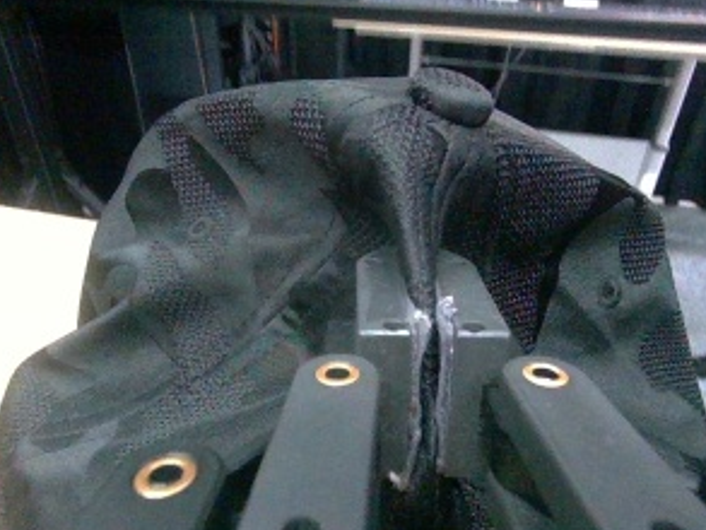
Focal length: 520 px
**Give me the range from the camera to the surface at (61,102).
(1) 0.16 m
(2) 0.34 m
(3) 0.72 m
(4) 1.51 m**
4

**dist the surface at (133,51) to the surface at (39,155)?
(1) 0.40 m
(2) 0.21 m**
1

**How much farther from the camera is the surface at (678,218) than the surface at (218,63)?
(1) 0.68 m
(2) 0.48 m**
2

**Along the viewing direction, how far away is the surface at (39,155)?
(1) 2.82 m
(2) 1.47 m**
2

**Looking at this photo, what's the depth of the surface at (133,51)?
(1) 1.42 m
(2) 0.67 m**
1

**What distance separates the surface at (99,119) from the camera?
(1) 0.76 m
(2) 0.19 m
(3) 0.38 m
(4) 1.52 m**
4

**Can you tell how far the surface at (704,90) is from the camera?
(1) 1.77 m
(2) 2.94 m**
1

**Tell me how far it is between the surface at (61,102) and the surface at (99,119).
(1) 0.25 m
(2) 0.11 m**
2

